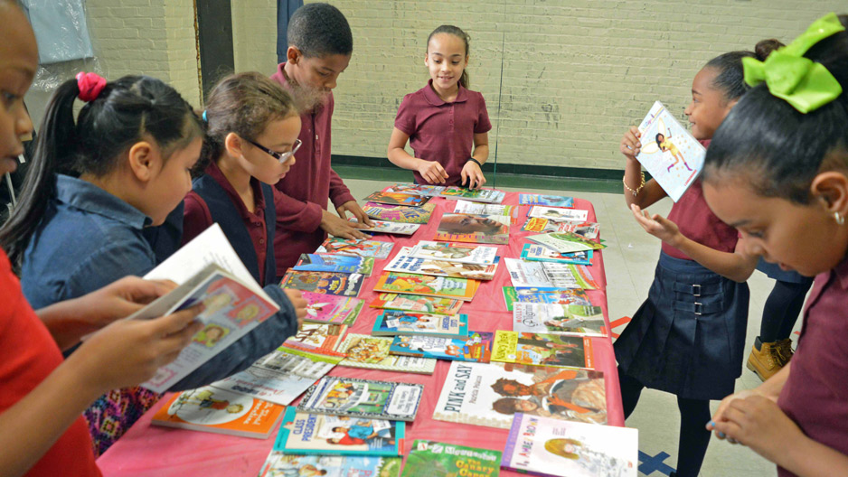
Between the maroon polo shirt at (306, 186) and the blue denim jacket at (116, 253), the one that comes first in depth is the blue denim jacket.
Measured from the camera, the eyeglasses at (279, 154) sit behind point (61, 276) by 51 cm.
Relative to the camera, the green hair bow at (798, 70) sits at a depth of 103 cm.
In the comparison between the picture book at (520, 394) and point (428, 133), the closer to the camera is the picture book at (520, 394).
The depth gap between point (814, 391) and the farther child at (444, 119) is 158 cm.
